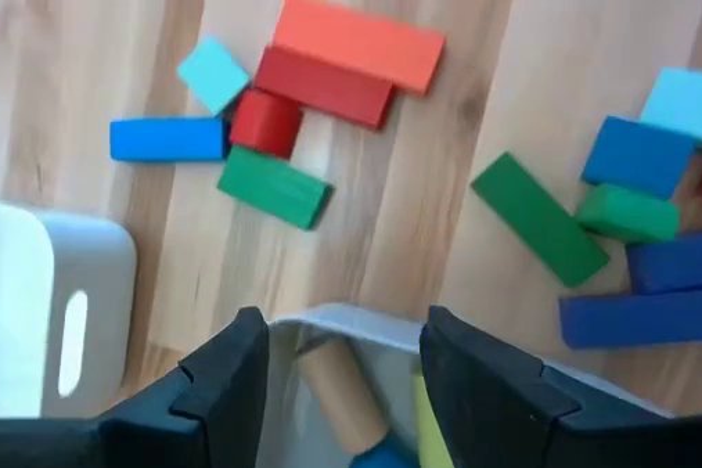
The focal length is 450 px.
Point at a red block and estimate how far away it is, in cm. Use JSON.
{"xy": [335, 90], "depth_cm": 24.3}
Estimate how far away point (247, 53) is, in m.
0.27
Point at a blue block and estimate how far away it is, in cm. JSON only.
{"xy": [640, 154], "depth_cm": 20.7}
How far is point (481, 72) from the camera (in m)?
0.24
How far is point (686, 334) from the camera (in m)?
0.21
